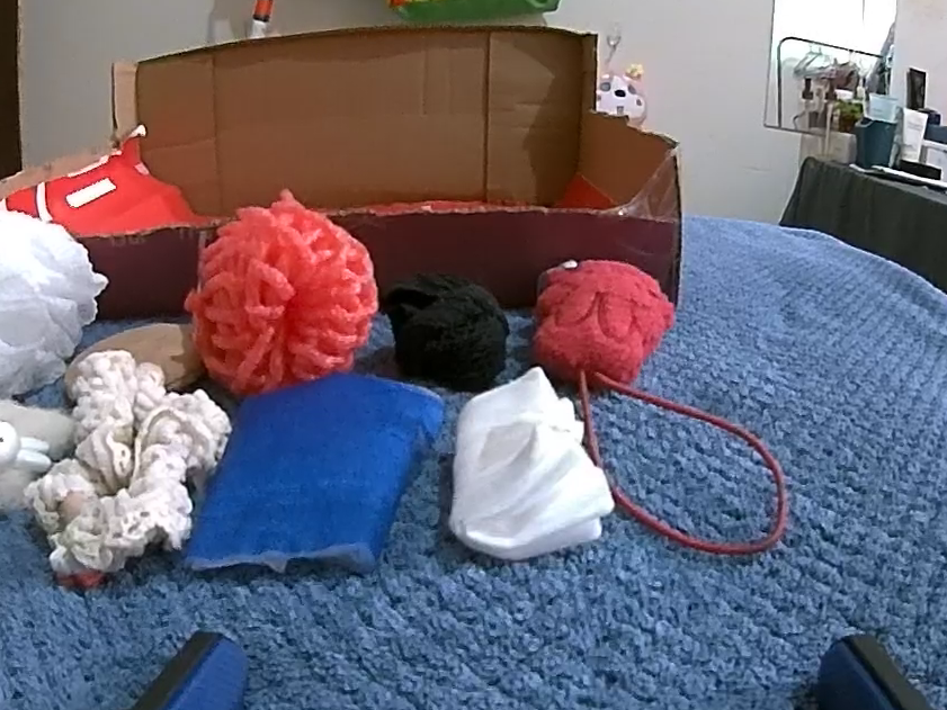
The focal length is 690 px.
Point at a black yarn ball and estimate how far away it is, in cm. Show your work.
Position in the image: (445, 326)
Endpoints: (391, 330), (508, 337)
Size in pixels = sqrt((508 - 391)^2 + (337 - 330)^2) = 117 px
True size ≈ 3.6 cm
Distance = focal length * true size / size in pixels = 690 * 3.6 / 117 = 21.2 cm
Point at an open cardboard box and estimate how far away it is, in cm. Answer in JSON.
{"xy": [374, 137], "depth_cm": 46.7}
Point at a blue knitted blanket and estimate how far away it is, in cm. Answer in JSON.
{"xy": [923, 452], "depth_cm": 17.6}
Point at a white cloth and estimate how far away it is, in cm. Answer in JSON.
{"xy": [525, 482], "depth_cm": 13.6}
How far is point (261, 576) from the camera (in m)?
0.127
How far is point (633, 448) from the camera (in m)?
0.179
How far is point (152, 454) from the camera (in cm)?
13.7
